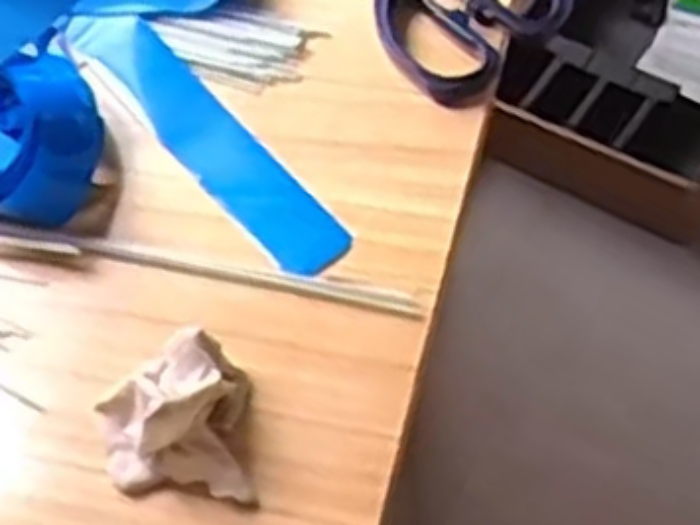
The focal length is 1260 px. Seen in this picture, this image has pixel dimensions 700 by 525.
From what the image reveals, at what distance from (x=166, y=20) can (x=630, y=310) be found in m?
0.567

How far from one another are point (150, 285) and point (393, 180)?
12.3cm

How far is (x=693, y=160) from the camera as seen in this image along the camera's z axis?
3.913 feet

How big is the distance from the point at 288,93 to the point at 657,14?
0.753 metres

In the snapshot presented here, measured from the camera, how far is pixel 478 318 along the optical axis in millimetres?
1063

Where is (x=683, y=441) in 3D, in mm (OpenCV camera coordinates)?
(281, 151, 1045)

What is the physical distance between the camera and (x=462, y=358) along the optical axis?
104.9cm

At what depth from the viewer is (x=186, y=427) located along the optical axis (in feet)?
1.685

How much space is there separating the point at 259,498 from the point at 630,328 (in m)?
0.623

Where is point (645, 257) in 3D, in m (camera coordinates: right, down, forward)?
(0.270, -0.005, 1.132)

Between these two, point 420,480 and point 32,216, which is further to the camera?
point 420,480

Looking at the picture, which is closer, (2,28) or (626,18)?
(2,28)

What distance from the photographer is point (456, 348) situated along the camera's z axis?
105.0 centimetres

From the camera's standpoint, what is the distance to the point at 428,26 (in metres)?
0.648

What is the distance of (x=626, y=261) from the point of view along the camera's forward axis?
1117 millimetres

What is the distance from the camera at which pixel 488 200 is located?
113.4cm

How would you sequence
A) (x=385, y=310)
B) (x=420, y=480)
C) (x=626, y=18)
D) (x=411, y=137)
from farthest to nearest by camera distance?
(x=626, y=18) → (x=420, y=480) → (x=411, y=137) → (x=385, y=310)

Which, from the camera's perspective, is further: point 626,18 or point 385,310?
point 626,18

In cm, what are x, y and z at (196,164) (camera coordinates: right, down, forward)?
(-7.4, -4.7, 62.0)

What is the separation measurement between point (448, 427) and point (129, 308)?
508mm

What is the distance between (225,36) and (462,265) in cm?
46.7

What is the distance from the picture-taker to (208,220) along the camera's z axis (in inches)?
23.70

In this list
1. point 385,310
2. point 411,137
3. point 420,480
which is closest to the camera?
point 385,310
